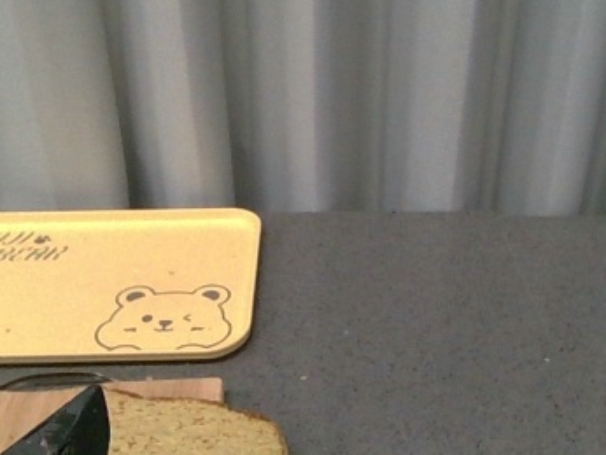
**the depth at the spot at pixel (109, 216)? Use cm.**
72.1 centimeters

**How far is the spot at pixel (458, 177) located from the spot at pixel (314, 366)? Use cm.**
29.7 centimeters

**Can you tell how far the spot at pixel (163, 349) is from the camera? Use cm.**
53.5 centimeters

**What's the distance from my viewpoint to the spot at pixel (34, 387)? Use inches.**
19.7 inches

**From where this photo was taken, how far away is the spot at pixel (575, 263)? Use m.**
0.637 meters

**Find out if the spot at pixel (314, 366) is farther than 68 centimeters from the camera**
Nope

